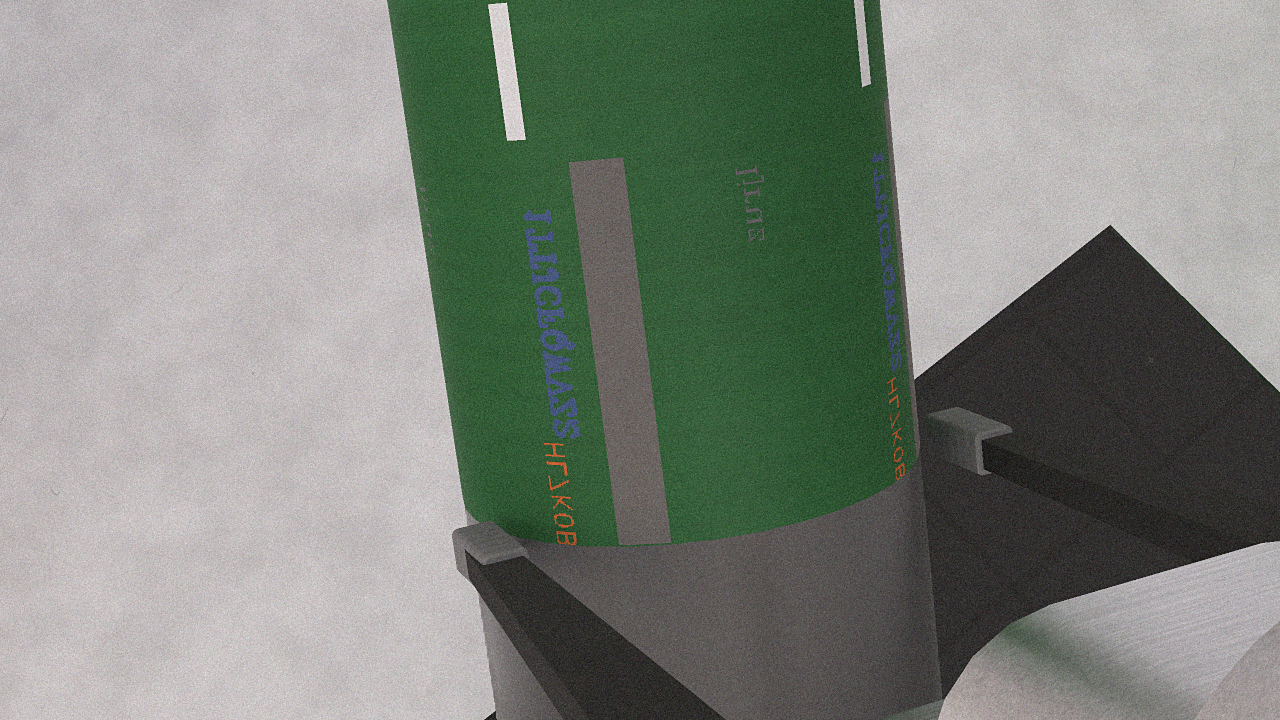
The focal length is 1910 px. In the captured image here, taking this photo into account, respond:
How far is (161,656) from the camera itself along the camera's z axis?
1.235 meters

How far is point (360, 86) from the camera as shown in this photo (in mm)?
1396

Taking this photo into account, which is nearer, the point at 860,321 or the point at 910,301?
the point at 860,321

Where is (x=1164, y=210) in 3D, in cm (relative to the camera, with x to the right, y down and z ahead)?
(37.3, -10.6, 135.5)

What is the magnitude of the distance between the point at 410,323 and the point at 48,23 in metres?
0.372

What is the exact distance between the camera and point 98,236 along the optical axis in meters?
1.351

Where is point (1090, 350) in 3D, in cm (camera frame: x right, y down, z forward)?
(12.6, -0.3, 53.4)

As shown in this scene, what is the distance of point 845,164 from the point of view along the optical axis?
12.75 inches

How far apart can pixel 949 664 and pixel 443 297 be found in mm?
218

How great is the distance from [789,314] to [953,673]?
0.683 ft

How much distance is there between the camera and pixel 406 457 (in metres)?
1.287

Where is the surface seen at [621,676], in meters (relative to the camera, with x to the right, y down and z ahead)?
(-0.003, 0.044, 0.266)

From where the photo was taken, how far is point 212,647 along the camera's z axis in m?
1.237

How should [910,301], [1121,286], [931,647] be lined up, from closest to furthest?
[931,647] → [1121,286] → [910,301]

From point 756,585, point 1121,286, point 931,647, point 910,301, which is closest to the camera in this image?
point 756,585

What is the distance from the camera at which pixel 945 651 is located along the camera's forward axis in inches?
19.74

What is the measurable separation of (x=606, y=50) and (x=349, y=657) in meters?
0.978

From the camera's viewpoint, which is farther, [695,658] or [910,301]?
[910,301]

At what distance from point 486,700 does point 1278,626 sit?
106.8 cm

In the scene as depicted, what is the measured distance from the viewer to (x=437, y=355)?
1.315m

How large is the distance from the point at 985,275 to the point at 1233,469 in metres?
0.825

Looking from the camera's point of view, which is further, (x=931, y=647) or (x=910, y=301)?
(x=910, y=301)

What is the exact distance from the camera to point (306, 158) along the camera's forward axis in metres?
1.374
